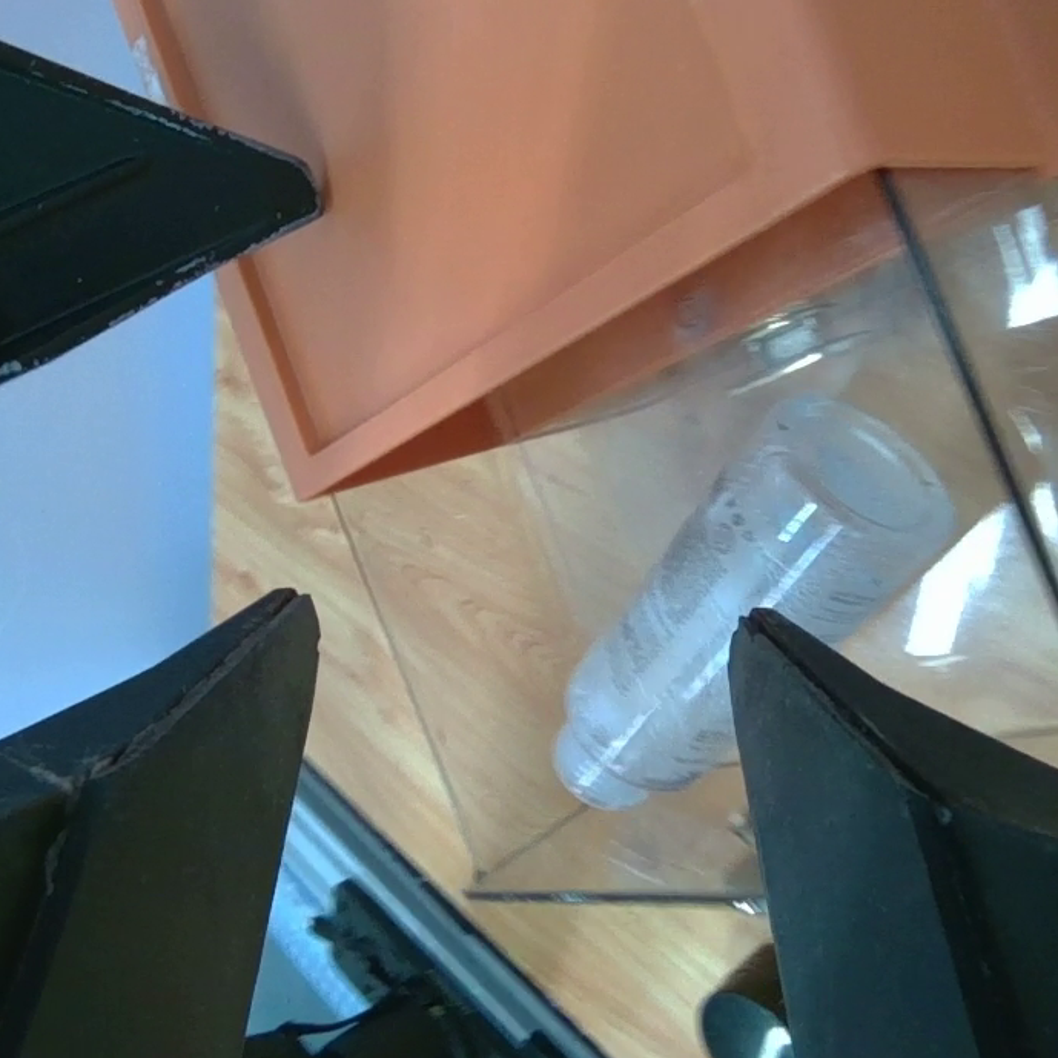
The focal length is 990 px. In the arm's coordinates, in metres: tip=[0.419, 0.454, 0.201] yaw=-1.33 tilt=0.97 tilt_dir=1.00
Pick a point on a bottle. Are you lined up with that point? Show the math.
Bottle: at (651, 733)
Spot straight below the gripper: (978, 459)
Offset right in the image ≈ -0.027 m
Offset up in the image ≈ -0.052 m
Image right, in the arm's axes = (cos(yaw), sin(yaw)) = (cos(-1.33), sin(-1.33)) = (0.238, -0.971)
Image up, in the arm's axes = (-sin(yaw), cos(yaw)) = (0.971, 0.238)
Move = offset right * image right + offset up * image up = -0.027 * (0.238, -0.971) + (-0.052) * (0.971, 0.238) = (-0.057, 0.014) m
Target = tip + move = (0.419, 0.454) + (-0.057, 0.014) = (0.362, 0.468) m
Length of the move = sqrt((-0.057)^2 + 0.014^2) = 0.059 m
Lined up (within 0.02 m)? 0.059 >= 0.02, so no
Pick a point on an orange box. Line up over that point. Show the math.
Orange box: at (590, 131)
Spot straight below the gripper: (978, 459)
Offset right in the image ≈ -0.011 m
Offset up in the image ≈ 0.074 m
Image right, in the arm's axes = (cos(yaw), sin(yaw)) = (cos(-1.33), sin(-1.33)) = (0.238, -0.971)
Image up, in the arm's axes = (-sin(yaw), cos(yaw)) = (0.971, 0.238)
Move = offset right * image right + offset up * image up = -0.011 * (0.238, -0.971) + 0.074 * (0.971, 0.238) = (0.069, 0.028) m
Target = tip + move = (0.419, 0.454) + (0.069, 0.028) = (0.488, 0.482) m
Length of the move = sqrt(0.069^2 + 0.028^2) = 0.074 m
Lined up before moving (within 0.02 m)? 0.074 >= 0.02, so no
